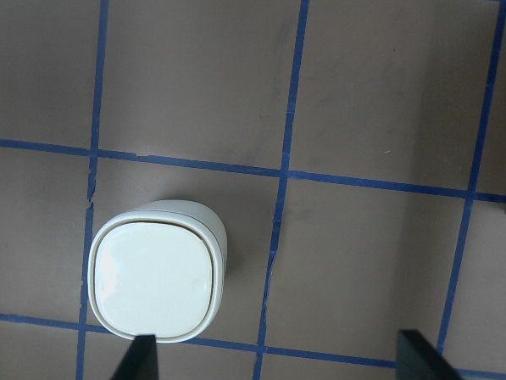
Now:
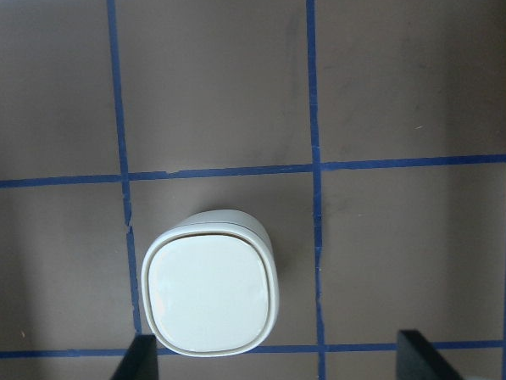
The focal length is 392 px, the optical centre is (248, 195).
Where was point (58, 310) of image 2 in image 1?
[7, 274]
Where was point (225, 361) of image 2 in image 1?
[166, 348]
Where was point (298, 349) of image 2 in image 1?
[239, 346]
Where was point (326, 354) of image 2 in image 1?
[264, 355]
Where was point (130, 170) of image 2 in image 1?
[100, 147]
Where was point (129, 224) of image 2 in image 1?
[90, 200]
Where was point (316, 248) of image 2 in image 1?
[271, 251]
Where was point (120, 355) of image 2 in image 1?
[62, 328]
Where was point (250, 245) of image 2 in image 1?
[201, 240]
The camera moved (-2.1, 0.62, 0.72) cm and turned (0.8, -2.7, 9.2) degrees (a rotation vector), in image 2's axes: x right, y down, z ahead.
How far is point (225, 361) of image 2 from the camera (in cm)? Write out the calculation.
In image 1: (166, 348)
Lens distortion: small
Corrected for the turn = (166, 348) rotated by (-0.8, 2.7, -9.2) degrees = (210, 363)
Parallax in x = 210 - 225 = -15 px
Pixels from centre = 210 - 248 = -38 px
Depth = (focal length · move right - pixels from centre · move ahead) / parallax = (392 · (-2.1) - (-38) · 0.72) / (-15) = (-823.2 - (-27.36)) / (-15) = -795.84 / (-15) = 53.1 cm
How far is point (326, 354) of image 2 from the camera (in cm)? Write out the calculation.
In image 1: (264, 355)
Lens distortion: small
Corrected for the turn = (264, 355) rotated by (-0.8, 2.7, -9.2) degrees = (309, 356)
Parallax in x = 309 - 326 = -17 px
Pixels from centre = 309 - 248 = 61 px
Depth = (focal length · move right - pixels from centre · move ahead) / parallax = (392 · (-2.1) - 61 · 0.72) / (-17) = (-823.2 - 43.92) / (-17) = -867.12 / (-17) = 51.0 cm
